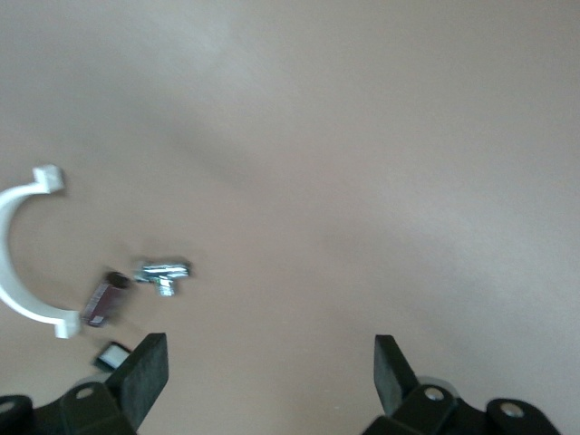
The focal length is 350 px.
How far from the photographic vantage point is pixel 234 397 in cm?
43.2

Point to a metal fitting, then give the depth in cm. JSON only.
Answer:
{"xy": [163, 272], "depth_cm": 38.7}

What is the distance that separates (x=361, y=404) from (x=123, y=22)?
500mm

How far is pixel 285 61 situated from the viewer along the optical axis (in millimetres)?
352

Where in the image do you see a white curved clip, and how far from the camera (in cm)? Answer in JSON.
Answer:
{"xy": [6, 283], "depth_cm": 41.1}

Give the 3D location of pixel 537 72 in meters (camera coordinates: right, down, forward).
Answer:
(0.238, -0.145, 0.338)

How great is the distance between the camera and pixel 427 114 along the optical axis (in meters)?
0.352

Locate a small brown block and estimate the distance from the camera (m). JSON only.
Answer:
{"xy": [105, 299], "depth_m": 0.391}

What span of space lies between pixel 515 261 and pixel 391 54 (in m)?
0.253

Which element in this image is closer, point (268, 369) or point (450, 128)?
point (450, 128)

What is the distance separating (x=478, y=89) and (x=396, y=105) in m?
0.081

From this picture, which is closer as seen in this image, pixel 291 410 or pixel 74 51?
pixel 74 51

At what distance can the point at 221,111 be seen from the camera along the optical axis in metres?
0.366

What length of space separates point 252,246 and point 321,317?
11.3cm

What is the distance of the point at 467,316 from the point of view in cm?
39.0

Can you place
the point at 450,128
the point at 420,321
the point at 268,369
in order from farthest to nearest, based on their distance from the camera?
1. the point at 268,369
2. the point at 420,321
3. the point at 450,128

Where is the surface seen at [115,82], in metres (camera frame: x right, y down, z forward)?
(-0.187, -0.147, 0.368)

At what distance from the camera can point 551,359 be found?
1.290 ft

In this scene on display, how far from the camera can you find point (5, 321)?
434mm

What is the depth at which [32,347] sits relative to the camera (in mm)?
439
